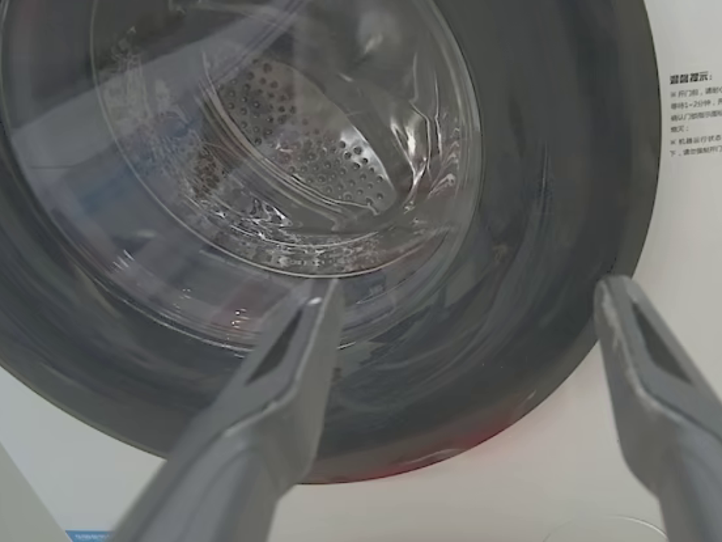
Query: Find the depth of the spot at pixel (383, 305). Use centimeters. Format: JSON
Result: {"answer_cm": 44.5}
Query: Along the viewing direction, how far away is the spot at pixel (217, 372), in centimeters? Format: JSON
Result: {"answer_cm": 47.5}
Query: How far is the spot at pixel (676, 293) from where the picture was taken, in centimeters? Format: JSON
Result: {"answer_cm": 37.1}
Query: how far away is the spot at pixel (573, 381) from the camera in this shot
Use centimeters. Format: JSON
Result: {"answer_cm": 41.8}
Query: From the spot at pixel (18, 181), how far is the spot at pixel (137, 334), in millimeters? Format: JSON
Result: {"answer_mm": 124}
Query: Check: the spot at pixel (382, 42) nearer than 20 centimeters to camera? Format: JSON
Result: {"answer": false}
